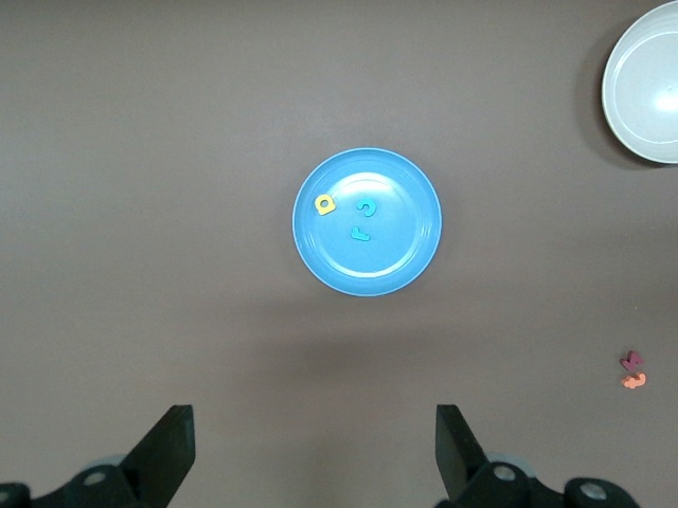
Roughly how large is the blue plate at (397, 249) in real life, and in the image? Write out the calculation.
True span ~ 19.9 cm
Edges: (291, 222), (442, 222)
Span in pixels = 442 - 291 = 151 px
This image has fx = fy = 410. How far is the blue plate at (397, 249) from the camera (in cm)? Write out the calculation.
Depth = focal length * true span / span in pixels = 410 * 19.9 / 151 = 54.0 cm
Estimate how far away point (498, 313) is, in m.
0.581
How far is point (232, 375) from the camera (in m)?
0.600
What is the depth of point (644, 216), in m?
0.560
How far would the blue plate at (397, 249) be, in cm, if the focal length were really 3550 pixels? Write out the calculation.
Depth = focal length * true span / span in pixels = 3550 * 19.9 / 151 = 467.8 cm
